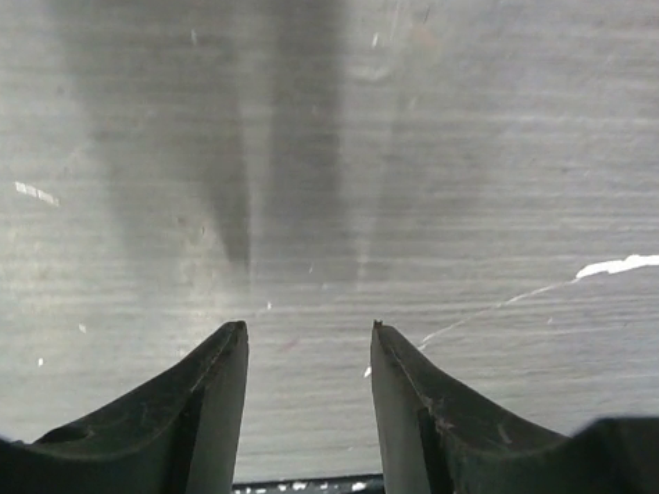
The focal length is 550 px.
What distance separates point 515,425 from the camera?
79mm

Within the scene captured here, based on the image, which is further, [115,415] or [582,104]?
[582,104]

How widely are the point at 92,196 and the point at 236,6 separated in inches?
2.23

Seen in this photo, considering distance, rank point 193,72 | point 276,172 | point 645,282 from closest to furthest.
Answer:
point 193,72
point 276,172
point 645,282

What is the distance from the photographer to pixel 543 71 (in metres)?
0.121

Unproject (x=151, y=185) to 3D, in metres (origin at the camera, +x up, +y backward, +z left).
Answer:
(0.014, -0.128, 0.042)

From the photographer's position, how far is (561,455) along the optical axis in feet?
0.136

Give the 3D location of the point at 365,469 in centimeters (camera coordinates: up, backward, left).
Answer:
(-10.9, -26.2, -1.8)

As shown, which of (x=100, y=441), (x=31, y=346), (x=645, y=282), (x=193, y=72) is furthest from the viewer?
(x=645, y=282)

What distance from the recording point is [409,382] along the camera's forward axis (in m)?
0.098

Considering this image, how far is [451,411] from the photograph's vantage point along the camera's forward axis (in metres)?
0.085

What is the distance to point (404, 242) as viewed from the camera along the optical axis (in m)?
0.153

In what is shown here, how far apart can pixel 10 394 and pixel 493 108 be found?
0.575 ft

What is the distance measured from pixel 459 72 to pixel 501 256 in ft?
0.211

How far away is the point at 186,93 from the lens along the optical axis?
0.371 ft

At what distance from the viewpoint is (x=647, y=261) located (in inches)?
6.89

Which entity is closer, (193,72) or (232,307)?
(193,72)

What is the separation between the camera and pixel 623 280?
0.181 m

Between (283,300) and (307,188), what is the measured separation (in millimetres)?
43

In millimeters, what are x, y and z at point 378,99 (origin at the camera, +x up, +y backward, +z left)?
(32, -120, -11)

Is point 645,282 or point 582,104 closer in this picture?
point 582,104

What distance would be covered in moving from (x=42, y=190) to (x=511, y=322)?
0.150m

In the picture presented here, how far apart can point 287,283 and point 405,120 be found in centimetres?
6.0
